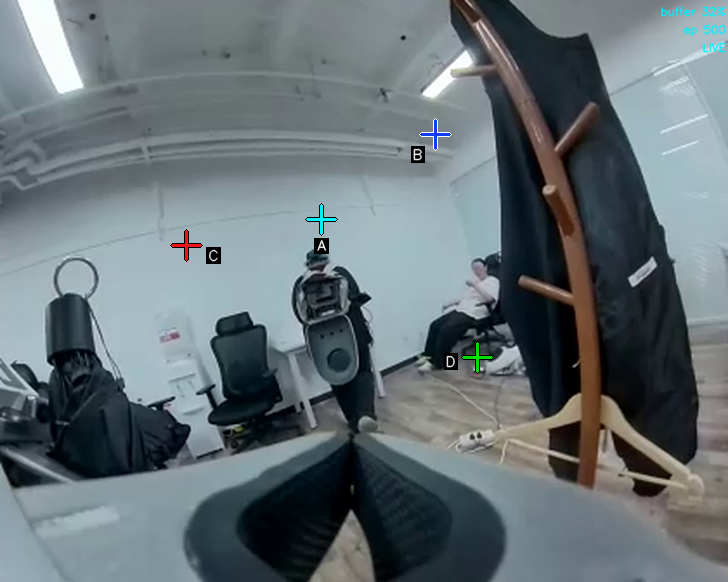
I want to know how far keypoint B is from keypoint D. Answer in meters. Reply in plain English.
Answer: About 3.35 m apart.
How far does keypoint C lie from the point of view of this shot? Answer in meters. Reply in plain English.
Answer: It's about 2.30 m away.
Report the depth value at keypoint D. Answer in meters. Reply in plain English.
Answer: 2.93 m.
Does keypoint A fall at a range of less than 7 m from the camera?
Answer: Yes
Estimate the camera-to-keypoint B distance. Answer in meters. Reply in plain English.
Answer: Maybe 3.77 m.
